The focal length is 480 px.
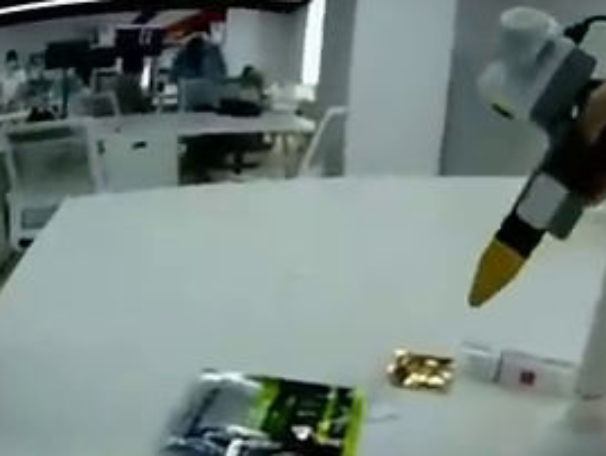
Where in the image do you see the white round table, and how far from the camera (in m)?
(349,254), 0.752 m

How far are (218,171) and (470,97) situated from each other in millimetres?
2103

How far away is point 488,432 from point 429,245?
474 millimetres

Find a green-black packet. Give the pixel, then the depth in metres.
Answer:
(272, 425), 0.371 metres

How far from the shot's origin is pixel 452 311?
568 millimetres

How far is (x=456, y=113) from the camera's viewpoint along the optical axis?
151.94 inches

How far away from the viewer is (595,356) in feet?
1.076

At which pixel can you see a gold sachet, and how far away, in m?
(418, 371), 0.447 m

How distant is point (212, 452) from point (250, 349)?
0.524 feet

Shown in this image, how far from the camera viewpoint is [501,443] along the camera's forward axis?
1.114 feet

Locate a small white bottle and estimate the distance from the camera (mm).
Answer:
(519, 374), 406 mm

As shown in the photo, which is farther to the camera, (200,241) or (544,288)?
(200,241)

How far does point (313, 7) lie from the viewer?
208.00 inches

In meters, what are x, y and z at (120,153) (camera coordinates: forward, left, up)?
(2.294, 0.947, 0.382)

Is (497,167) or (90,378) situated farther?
(497,167)

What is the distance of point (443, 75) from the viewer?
305.2 cm

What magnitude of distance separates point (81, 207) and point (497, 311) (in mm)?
907

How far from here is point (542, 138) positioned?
9.812 feet

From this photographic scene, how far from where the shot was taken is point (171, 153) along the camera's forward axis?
238.9 centimetres

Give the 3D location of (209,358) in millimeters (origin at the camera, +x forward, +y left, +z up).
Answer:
(476, 100, -132)

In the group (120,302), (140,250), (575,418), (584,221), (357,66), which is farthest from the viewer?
(357,66)
